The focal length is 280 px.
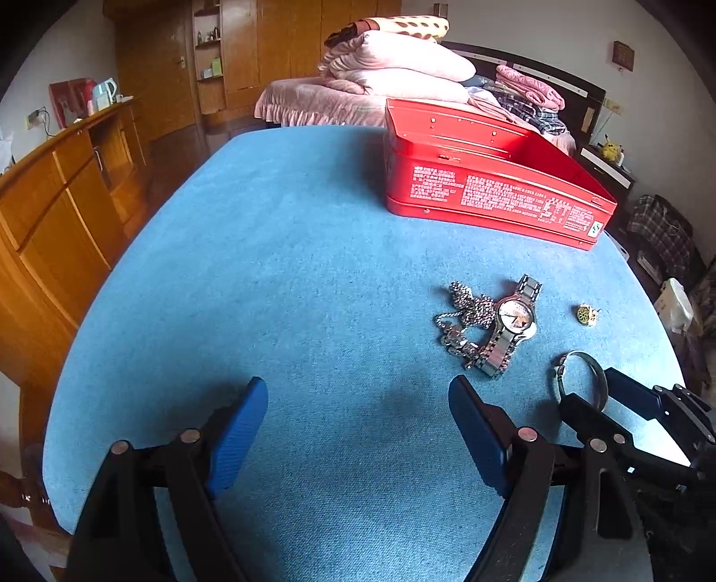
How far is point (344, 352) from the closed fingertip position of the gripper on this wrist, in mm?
16

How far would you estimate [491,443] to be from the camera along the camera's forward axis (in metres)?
0.070

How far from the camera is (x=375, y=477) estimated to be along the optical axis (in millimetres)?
102

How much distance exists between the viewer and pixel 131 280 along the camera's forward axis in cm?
16.3

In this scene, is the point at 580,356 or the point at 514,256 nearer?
the point at 580,356

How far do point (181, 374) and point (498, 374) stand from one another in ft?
0.567

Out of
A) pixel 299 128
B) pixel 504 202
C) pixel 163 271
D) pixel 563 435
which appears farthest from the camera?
pixel 299 128

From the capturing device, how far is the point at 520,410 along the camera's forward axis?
0.120 metres

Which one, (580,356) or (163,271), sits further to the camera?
(163,271)

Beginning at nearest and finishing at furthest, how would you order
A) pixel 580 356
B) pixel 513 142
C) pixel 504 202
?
pixel 580 356 → pixel 504 202 → pixel 513 142

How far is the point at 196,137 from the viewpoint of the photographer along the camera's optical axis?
208.5cm

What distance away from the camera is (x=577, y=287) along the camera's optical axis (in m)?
0.181

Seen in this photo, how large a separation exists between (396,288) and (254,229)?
0.122m

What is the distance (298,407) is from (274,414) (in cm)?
1.2

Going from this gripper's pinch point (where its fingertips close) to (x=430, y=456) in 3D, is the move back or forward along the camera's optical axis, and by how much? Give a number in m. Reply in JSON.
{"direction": "back", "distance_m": 0.023}

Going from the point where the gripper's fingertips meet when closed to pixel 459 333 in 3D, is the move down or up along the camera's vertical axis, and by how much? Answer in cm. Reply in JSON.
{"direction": "up", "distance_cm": 1.9}

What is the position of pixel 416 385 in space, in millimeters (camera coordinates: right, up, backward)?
(29, -40, -130)

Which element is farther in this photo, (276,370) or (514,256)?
(514,256)

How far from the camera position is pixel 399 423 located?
118mm

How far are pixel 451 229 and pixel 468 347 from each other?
0.369 feet

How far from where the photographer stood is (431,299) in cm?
16.5

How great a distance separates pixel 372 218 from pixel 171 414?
0.197 meters

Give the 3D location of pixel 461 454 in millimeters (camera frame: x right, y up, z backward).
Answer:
(48, -69, -108)

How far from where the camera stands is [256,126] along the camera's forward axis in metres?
2.282

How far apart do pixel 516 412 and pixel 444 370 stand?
0.156 ft

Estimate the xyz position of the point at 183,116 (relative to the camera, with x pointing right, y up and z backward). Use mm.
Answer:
(-2159, 2327, -2270)

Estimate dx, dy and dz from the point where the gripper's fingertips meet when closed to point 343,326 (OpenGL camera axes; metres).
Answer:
(-0.008, 0.023, -0.020)
